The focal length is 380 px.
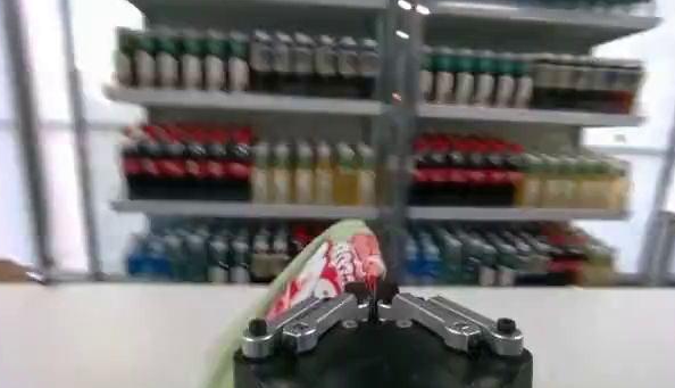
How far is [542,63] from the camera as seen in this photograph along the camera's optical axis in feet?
4.34

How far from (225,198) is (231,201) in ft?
0.09

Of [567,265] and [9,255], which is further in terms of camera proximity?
[9,255]

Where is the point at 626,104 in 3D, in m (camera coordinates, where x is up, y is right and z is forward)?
(0.342, 1.103, 1.388)

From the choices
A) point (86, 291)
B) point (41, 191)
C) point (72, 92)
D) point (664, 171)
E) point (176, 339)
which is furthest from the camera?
point (41, 191)

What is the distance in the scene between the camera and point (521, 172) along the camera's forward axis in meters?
1.38

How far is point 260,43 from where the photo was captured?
1231 mm

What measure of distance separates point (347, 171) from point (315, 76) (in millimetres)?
340

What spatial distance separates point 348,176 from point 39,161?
155.4 cm

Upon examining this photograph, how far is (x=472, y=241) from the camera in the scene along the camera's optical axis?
55.32 inches

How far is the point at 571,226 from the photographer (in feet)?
5.15

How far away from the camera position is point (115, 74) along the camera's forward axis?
4.041ft

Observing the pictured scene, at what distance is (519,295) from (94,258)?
125.0cm

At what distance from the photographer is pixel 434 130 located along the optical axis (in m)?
1.60

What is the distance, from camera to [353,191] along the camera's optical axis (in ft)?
4.38

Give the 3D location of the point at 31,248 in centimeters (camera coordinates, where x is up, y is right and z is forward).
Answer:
(-27.4, -154.0, 191.2)

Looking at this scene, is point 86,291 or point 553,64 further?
point 553,64
